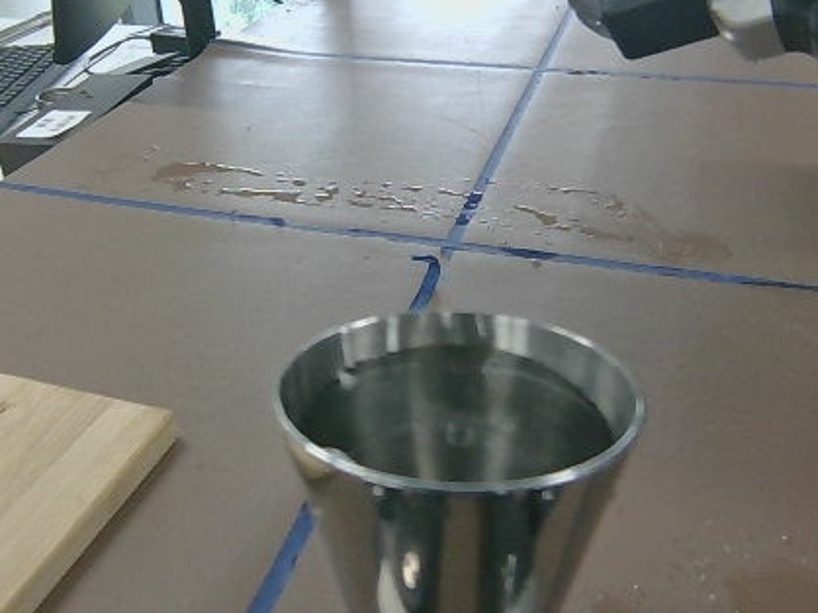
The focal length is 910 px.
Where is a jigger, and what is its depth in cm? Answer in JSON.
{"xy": [460, 443], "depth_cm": 18.2}
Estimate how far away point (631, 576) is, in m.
0.389
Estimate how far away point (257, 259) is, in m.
0.646
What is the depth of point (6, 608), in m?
0.367
